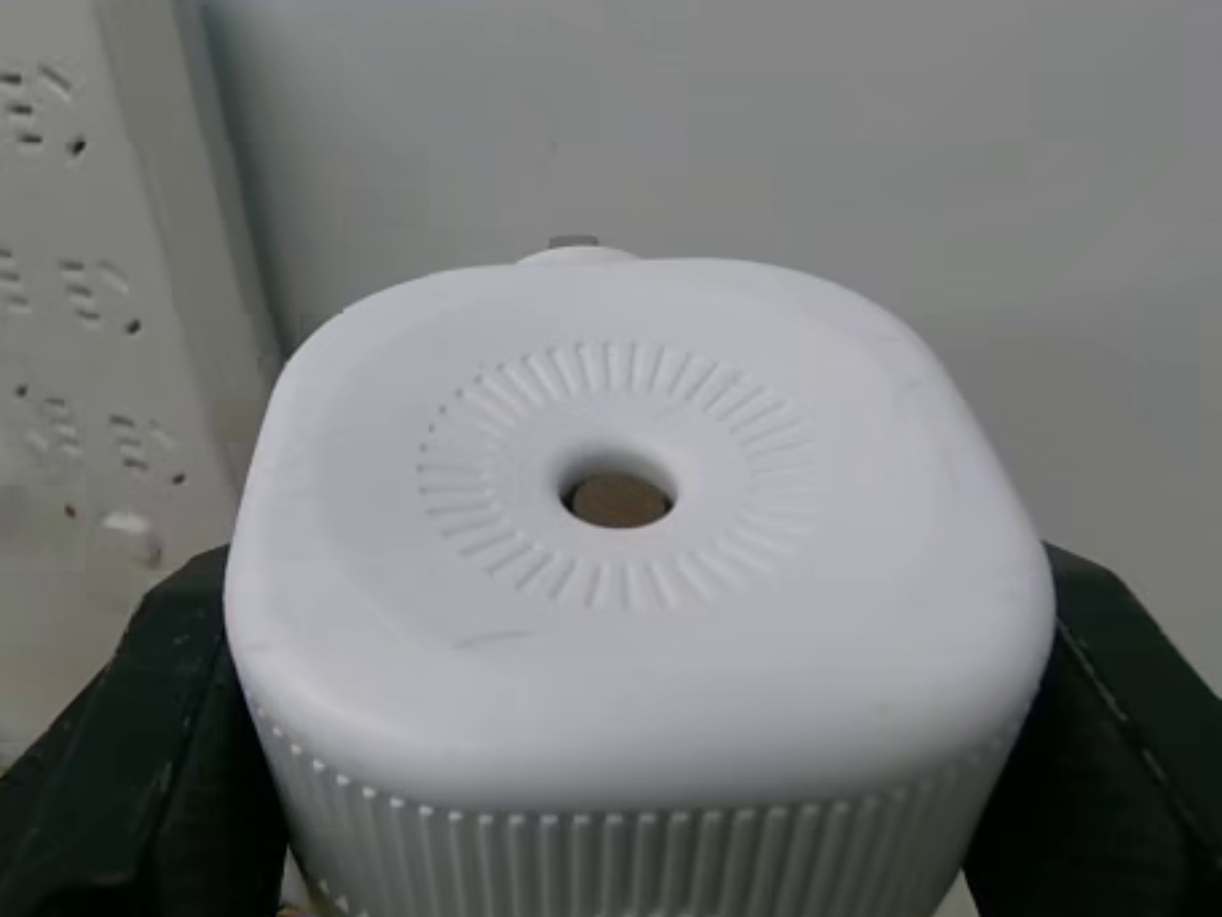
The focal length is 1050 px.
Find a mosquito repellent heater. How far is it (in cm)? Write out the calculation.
Position in the image: (641, 583)
Edges: (234, 655), (1043, 655)
Apparent size = 1043 − 234 = 809 px
Physical size ≈ 5.0 cm
Distance = focal length × physical size ÷ apparent size = 1050 × 5.0 ÷ 809 = 6.5 cm
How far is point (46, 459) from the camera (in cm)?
30.0
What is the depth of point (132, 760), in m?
0.063
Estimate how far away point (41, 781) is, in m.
0.062
